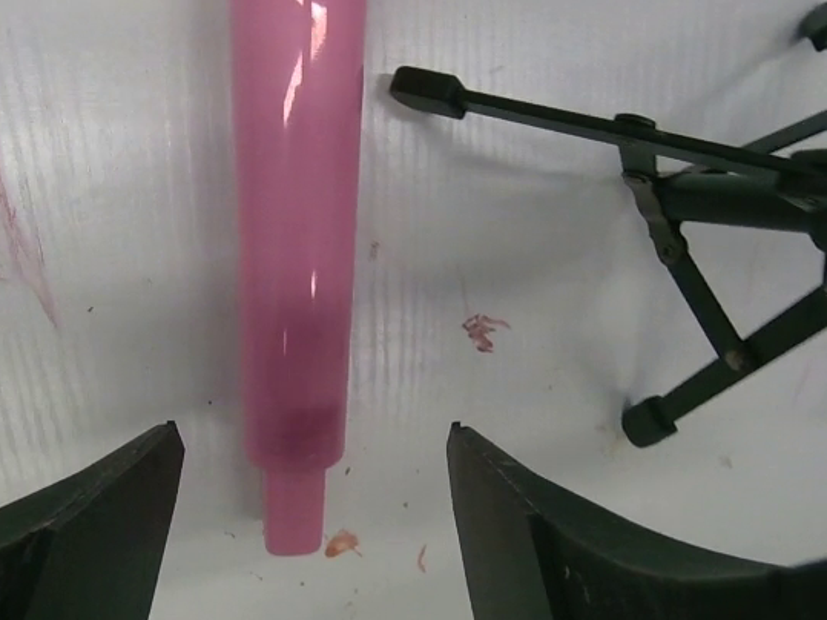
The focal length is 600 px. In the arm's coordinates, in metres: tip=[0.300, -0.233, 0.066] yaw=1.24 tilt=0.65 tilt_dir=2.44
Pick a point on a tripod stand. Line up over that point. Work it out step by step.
Tripod stand: at (751, 187)
Spot straight below the gripper: (297, 410)
Error right in the image ≈ 0.117 m
Error up in the image ≈ 0.059 m
Image right, in the arm's axes = (cos(yaw), sin(yaw)) = (cos(1.24), sin(1.24)) = (0.325, 0.946)
Image up, in the arm's axes = (-sin(yaw), cos(yaw)) = (-0.946, 0.325)
Move = error right × image right + error up × image up = 0.117 × (0.325, 0.946) + 0.059 × (-0.946, 0.325) = (-0.018, 0.130) m
New position = tip + move = (0.300, -0.233) + (-0.018, 0.130) = (0.282, -0.103) m
Length of the move = √((-0.018)² + 0.130²) = 0.131 m
Already lined up (within 0.02 m)? 0.131 ≥ 0.02, so no
